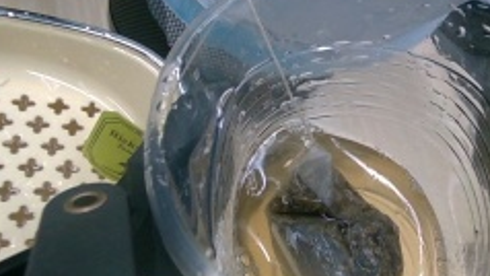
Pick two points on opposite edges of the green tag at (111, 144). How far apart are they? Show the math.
True span ~ 2.5 cm
Opposite edges: (95, 171), (126, 120)
Apparent span = sqrt((126 - 95)**2 + (171 - 120)**2) = 60 px
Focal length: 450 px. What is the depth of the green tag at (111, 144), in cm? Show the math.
Depth = focal length * true span / apparent span = 450 * 2.5 / 60 = 18.8 cm
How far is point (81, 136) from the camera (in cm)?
18.4
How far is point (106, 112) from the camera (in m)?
0.19
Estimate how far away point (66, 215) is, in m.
0.07
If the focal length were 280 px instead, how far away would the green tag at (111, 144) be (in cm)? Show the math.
Depth = focal length * true span / apparent span = 280 * 2.5 / 60 = 11.7 cm
